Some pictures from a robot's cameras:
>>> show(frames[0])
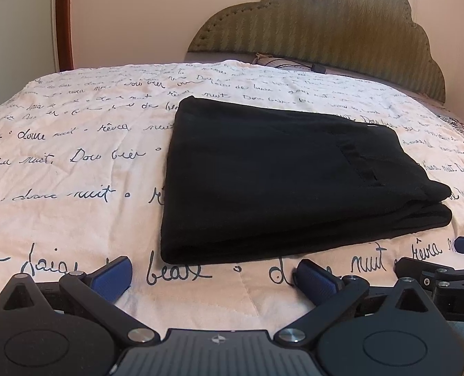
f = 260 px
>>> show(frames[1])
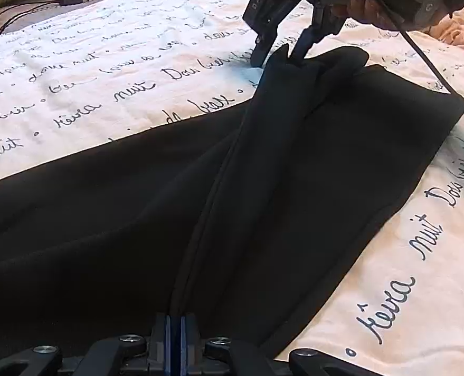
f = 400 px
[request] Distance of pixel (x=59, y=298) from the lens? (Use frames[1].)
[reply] 14.6 cm
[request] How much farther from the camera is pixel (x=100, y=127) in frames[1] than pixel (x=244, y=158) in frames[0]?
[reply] 8.3 cm
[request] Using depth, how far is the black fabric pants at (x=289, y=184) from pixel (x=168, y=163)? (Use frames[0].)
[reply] 9.2 cm
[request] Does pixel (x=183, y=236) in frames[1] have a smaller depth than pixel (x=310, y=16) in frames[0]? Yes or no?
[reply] Yes
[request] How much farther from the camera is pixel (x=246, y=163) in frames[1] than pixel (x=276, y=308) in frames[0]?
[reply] 10.2 cm
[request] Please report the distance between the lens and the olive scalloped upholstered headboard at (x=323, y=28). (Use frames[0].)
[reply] 125.0 cm
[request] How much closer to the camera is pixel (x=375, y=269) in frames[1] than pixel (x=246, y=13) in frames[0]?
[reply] 100.6 cm
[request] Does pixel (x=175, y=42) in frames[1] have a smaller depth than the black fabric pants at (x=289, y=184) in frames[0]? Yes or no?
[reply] No
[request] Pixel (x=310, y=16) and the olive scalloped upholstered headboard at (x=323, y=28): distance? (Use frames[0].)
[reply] 11.2 cm
